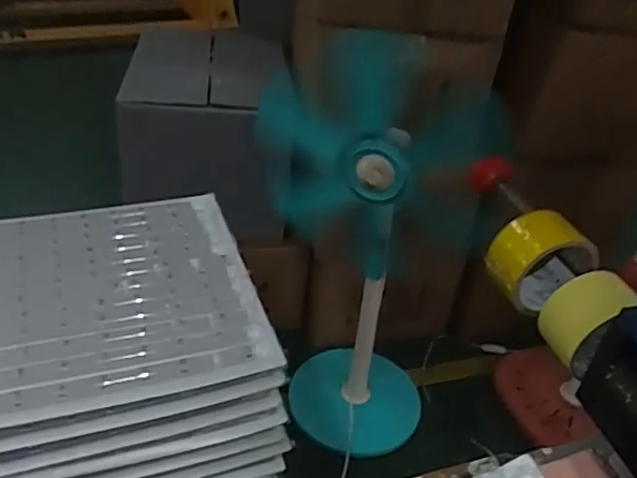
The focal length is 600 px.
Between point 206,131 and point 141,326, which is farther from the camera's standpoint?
point 206,131

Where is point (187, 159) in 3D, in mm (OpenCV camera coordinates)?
(-301, -183, 1378)

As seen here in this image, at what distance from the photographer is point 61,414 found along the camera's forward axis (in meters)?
0.559

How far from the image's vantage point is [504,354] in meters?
1.457

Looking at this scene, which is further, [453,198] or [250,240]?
[250,240]

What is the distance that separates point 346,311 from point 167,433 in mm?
842

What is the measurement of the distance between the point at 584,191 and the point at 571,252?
2.920ft

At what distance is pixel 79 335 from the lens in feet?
2.009

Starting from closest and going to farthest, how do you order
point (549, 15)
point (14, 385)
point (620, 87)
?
point (14, 385) < point (549, 15) < point (620, 87)

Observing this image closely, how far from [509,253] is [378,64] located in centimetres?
53.9

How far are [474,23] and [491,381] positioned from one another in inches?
30.88

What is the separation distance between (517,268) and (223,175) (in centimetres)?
82.7

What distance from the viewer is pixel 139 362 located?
23.74 inches

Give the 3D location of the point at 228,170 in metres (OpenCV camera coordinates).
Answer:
(-0.188, -0.143, 1.262)

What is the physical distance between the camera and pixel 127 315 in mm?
656

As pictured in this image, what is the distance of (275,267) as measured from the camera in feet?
4.524

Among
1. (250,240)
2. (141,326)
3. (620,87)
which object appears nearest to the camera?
(141,326)

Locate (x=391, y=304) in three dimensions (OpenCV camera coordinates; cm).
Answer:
(16.8, 15.1, 137.2)

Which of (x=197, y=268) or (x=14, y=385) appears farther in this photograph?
(x=197, y=268)

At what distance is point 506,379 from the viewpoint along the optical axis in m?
1.379

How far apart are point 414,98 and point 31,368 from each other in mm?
777

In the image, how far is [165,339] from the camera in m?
0.633

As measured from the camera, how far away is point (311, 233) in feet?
4.216
